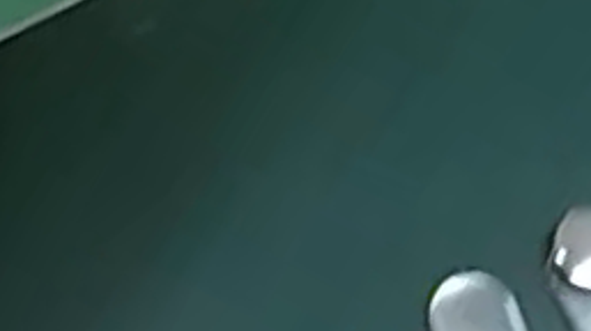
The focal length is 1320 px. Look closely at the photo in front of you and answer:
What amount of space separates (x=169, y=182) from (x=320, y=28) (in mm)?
58

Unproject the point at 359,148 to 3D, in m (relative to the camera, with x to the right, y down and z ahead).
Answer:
(0.015, -0.004, 0.315)

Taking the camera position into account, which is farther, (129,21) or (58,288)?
(129,21)

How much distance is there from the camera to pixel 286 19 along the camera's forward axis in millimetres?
329

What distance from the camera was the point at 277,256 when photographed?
0.30 m

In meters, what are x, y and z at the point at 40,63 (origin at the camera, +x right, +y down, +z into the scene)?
(-0.060, -0.024, 0.307)

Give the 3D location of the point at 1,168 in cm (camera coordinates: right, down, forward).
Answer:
(-6.6, 0.1, 29.4)

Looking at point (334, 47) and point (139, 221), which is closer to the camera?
point (139, 221)

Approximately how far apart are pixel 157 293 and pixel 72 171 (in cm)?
3.5

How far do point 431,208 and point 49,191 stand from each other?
0.09m

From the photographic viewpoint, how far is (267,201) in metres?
0.31

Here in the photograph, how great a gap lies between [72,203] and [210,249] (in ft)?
0.11

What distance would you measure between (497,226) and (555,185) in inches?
0.71

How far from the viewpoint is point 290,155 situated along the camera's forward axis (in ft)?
1.02

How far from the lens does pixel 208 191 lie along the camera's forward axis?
305 millimetres

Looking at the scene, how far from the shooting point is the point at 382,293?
0.30m

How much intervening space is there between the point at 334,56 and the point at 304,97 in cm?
1.4

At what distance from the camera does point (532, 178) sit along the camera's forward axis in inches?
12.46

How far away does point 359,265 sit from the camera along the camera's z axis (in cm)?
30.3

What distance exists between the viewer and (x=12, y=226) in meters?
0.29
